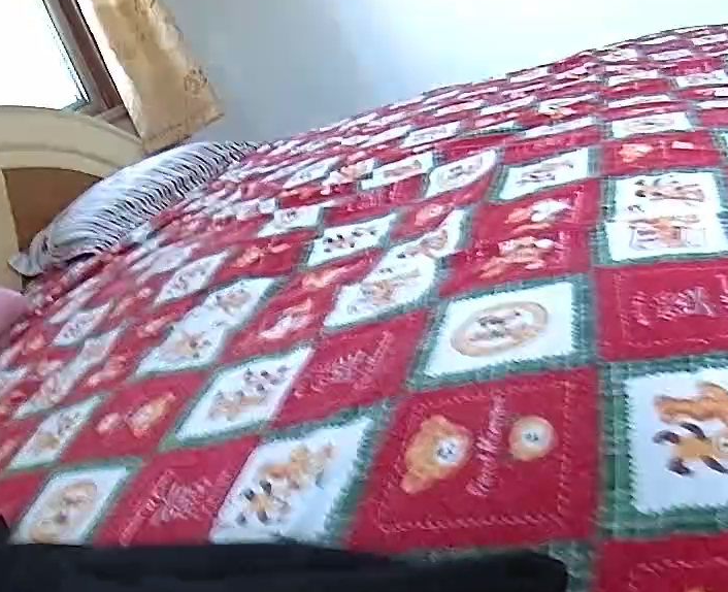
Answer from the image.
Query: Please compute the straight-line distance between the striped pillow located at <135, 203> and the point at <192, 56>. [centimeters]
Result: around 79.5 centimetres
Query: Is the striped pillow located at <135, 203> out past 290 centimetres from the camera? Reply YES or NO.
Result: NO
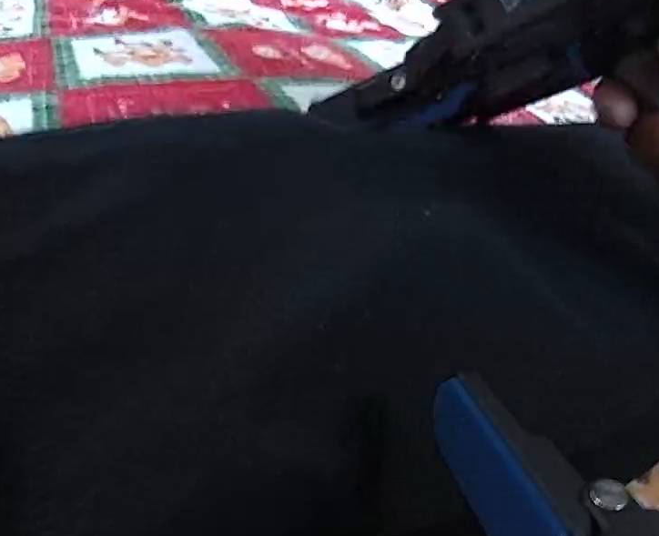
Query: Please compute the straight-line distance between the point at <231, 139> and the point at <381, 85>. [centimeters]
Result: around 5.5 centimetres
Query: Is the point at <134, 254> out past 24 centimetres from the camera? Reply YES or NO.
Result: NO
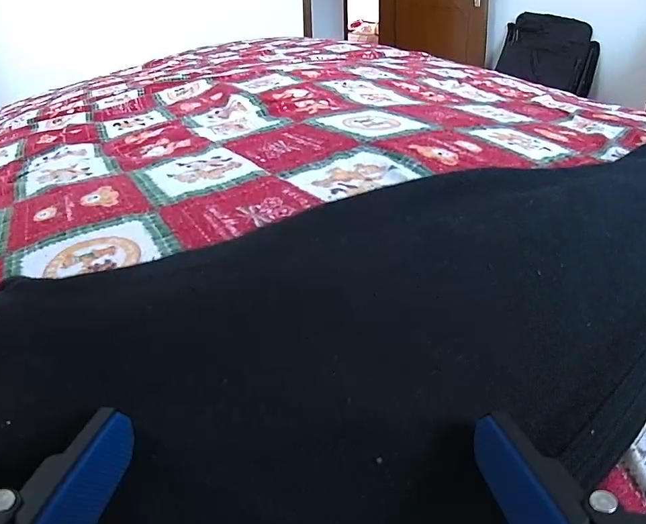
Query: Please compute the straight-line distance between the black bag located at <548, 46> and the point at <477, 173>. [centimeters]
Result: around 228.8 centimetres
Query: Is the black bag located at <548, 46> out past 440 centimetres from the camera? Reply YES or NO.
Result: NO
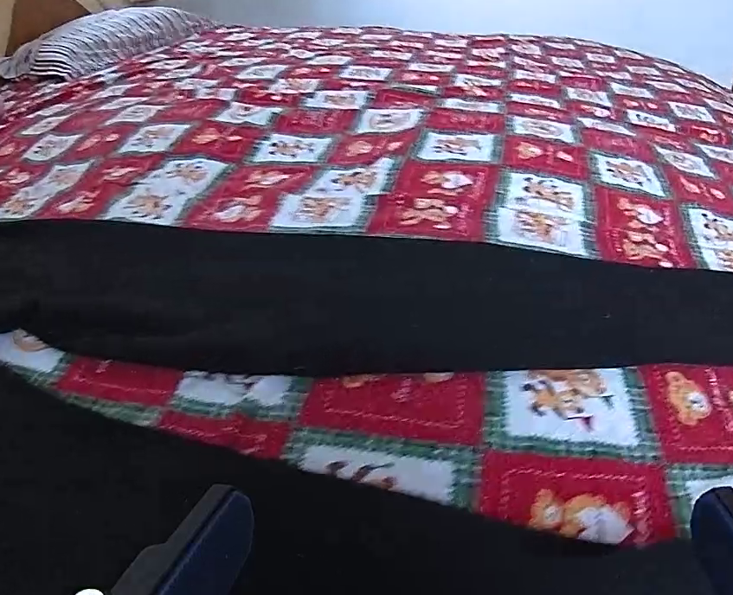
Query: Please compute the straight-line distance between the striped pillow located at <118, 35> and the bed located at <551, 191>. [centimeters]
Result: around 123.5 centimetres
Query: Is the bed located at <551, 191> out past 100 centimetres from the camera? Reply YES or NO.
Result: NO
